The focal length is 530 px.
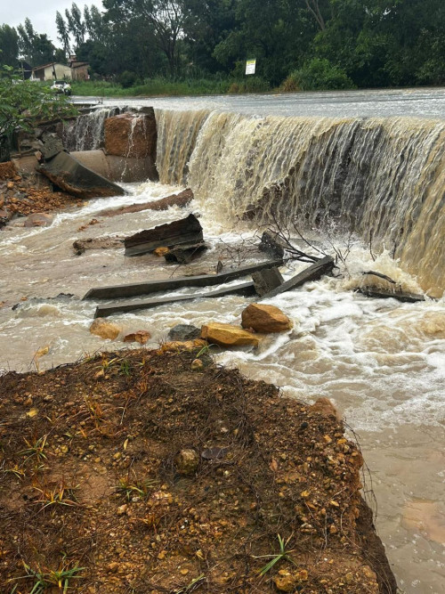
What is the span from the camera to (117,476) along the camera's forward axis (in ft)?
9.34

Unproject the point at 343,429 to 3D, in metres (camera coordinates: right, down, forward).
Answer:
(0.71, 0.78, 3.11)

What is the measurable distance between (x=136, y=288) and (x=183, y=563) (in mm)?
4468

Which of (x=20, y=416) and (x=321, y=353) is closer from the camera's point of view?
(x=20, y=416)

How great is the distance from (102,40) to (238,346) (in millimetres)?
56672

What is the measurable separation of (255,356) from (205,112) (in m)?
9.49

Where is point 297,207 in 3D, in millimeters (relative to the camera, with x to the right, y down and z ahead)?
(1271, -1504, 8883)

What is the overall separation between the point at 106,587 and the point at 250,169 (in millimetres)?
8608

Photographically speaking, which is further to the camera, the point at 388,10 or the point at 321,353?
the point at 388,10

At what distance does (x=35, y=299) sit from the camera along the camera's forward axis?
21.3 ft

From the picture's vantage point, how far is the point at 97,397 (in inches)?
140

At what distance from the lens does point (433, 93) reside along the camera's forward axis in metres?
16.1

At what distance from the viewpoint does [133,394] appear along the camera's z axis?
3553mm

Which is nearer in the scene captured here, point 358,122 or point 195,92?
point 358,122

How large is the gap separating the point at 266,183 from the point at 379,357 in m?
5.41

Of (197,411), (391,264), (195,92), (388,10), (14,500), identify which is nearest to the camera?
(14,500)

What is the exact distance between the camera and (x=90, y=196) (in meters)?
12.9

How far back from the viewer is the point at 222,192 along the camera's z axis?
10367mm

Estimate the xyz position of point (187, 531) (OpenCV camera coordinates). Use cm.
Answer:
(-17, 110, 247)

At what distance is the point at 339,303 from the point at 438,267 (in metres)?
1.29

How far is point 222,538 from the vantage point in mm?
2422

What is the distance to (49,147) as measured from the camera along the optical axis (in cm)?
1366

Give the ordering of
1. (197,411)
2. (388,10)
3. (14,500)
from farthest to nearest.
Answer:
(388,10)
(197,411)
(14,500)
